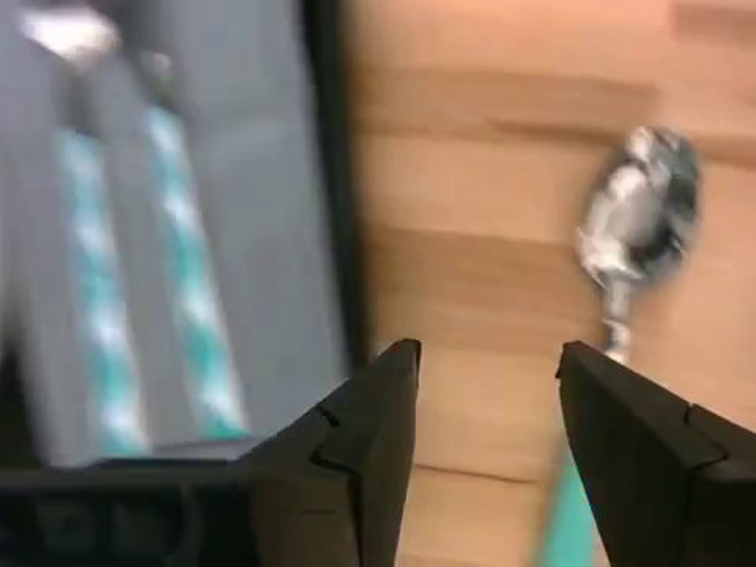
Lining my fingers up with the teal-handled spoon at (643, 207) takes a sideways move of 55 mm right.
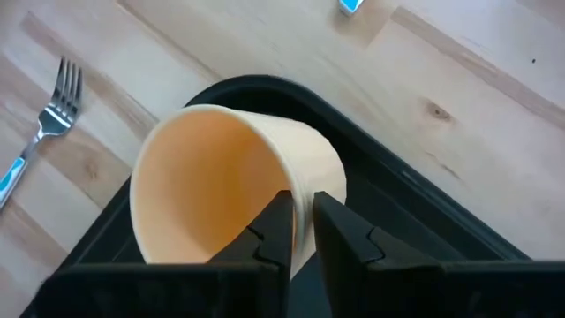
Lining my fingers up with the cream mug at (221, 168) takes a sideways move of 43 mm left.
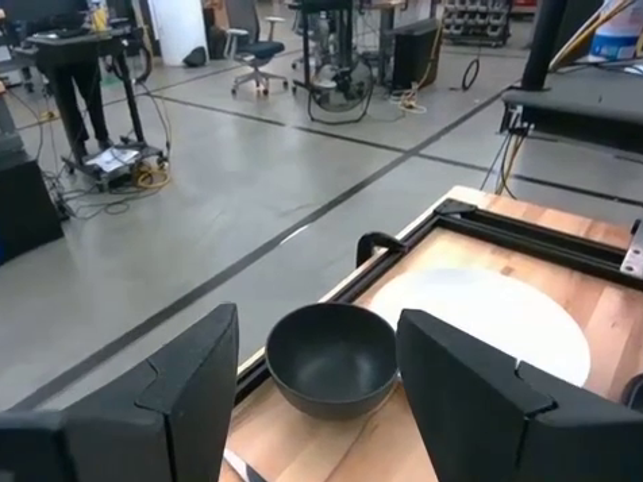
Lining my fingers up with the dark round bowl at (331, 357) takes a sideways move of 54 mm right.
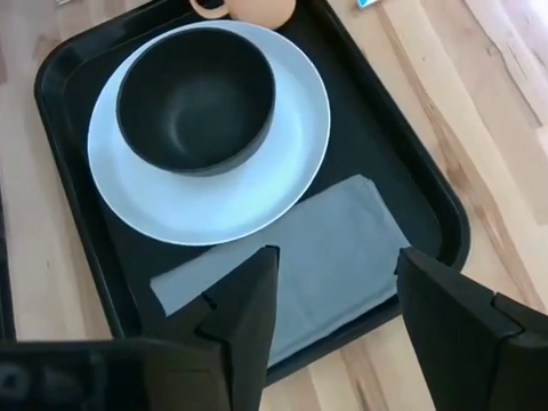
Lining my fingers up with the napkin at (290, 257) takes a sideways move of 30 mm left.
